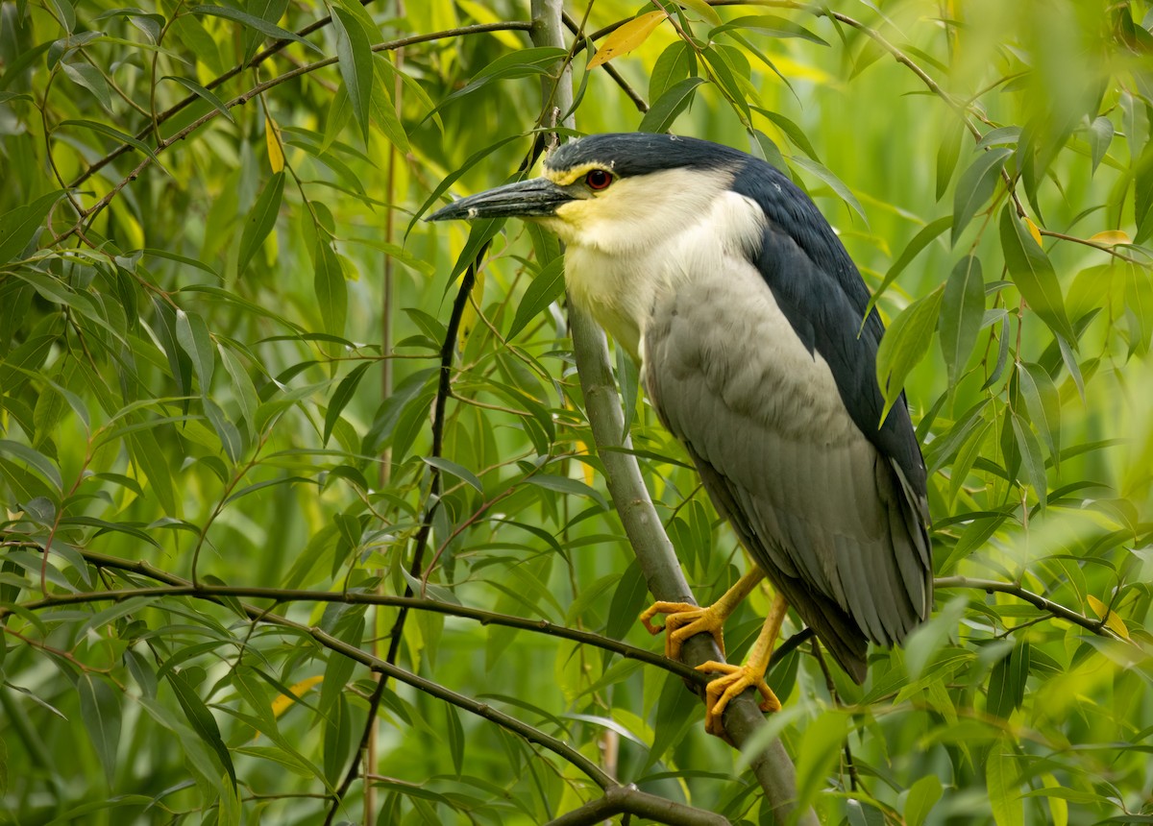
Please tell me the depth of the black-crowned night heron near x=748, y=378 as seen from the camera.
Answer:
Its depth is about 0.993 m.
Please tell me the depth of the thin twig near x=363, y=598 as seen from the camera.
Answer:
Its depth is about 0.799 m.
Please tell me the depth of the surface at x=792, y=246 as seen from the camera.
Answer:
Its depth is about 0.996 m.
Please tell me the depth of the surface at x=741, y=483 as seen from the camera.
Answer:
Its depth is about 0.990 m.
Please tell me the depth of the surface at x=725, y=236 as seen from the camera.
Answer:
Its depth is about 0.995 m.
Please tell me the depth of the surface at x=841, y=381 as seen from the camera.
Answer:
Its depth is about 0.989 m.
